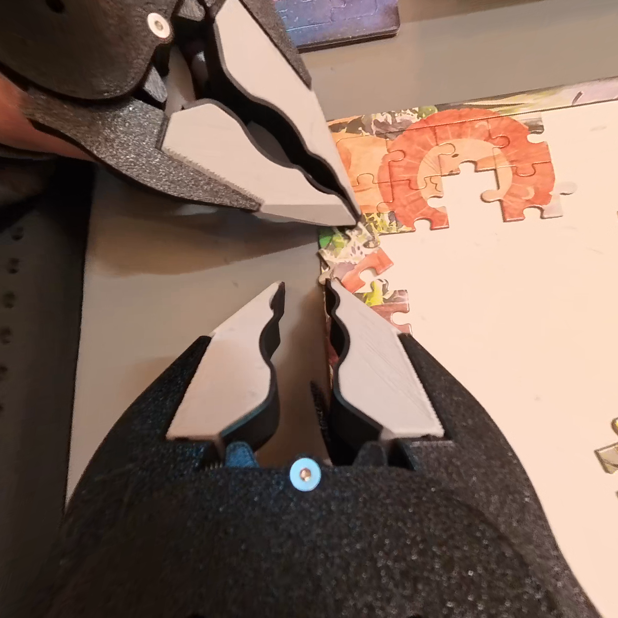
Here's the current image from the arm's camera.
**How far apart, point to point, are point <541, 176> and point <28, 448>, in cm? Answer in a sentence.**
Between point <541, 176> and point <28, 448>, the distance is 34 cm.

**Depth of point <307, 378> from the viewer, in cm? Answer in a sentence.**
The camera depth at point <307, 378> is 15 cm.

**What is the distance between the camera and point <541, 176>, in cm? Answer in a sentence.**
The camera depth at point <541, 176> is 15 cm.

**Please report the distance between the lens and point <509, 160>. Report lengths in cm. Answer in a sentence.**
The photo places point <509, 160> at a depth of 16 cm.

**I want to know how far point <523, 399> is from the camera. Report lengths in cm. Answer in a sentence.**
The photo places point <523, 399> at a depth of 14 cm.

